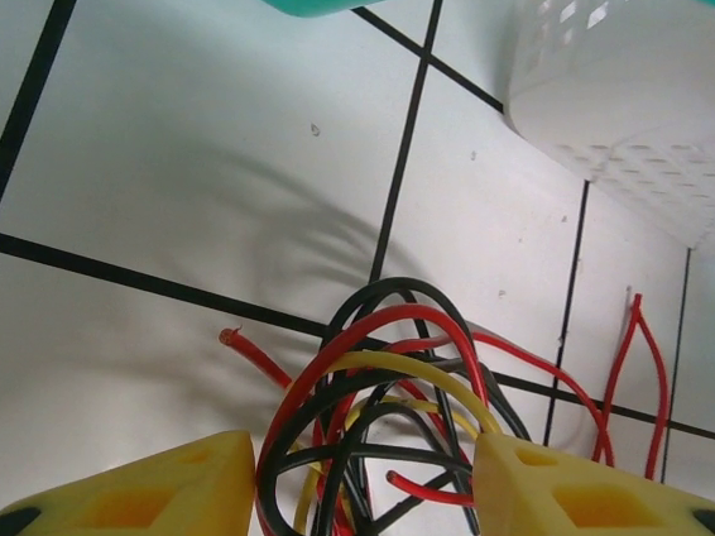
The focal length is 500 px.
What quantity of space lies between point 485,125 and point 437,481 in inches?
5.00

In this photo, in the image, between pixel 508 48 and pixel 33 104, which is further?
pixel 508 48

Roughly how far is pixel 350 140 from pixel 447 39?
0.194ft

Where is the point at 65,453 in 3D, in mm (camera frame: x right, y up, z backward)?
(-66, -42, -110)

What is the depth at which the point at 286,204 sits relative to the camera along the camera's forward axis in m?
0.142

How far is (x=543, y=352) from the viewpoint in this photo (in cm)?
20.3

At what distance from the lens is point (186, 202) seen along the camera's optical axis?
0.127m

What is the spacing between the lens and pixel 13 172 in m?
0.107

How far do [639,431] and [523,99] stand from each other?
172 millimetres

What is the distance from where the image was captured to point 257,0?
139mm

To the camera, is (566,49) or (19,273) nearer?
(19,273)

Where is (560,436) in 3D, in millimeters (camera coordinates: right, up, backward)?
(84, -70, -206)

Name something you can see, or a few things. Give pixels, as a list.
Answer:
- cables [383, 386]

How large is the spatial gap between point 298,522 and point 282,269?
0.068 m

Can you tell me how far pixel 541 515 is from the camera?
6.3 cm

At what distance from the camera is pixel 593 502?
72 mm

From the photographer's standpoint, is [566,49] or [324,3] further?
[566,49]

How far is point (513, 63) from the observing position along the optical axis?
18.6 cm
